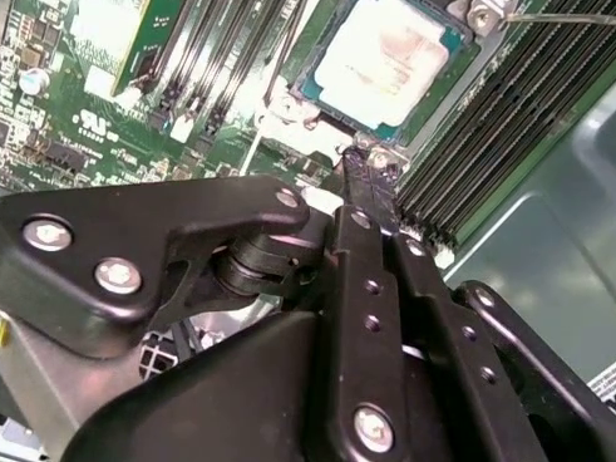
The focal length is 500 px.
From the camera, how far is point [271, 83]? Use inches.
It's about 8.1 inches away.
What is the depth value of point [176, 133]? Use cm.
It's roughly 20.3 centimeters from the lens.
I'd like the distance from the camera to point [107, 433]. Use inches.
Close to 2.2 inches.
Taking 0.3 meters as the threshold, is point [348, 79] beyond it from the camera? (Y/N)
N.
